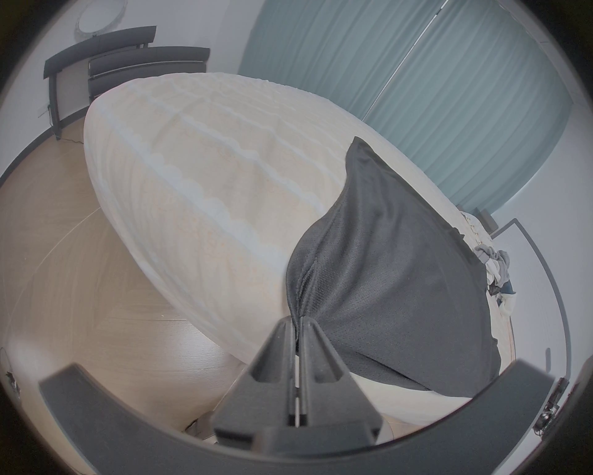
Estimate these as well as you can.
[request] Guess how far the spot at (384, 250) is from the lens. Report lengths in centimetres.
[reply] about 16.3 centimetres
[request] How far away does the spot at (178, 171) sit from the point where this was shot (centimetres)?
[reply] about 11.4 centimetres
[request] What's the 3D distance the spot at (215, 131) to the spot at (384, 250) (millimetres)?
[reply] about 241 millimetres
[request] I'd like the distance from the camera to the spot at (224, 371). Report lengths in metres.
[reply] about 0.350 metres
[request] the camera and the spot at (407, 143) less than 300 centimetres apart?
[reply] yes
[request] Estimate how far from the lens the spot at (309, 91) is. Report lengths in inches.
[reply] about 49.7 inches
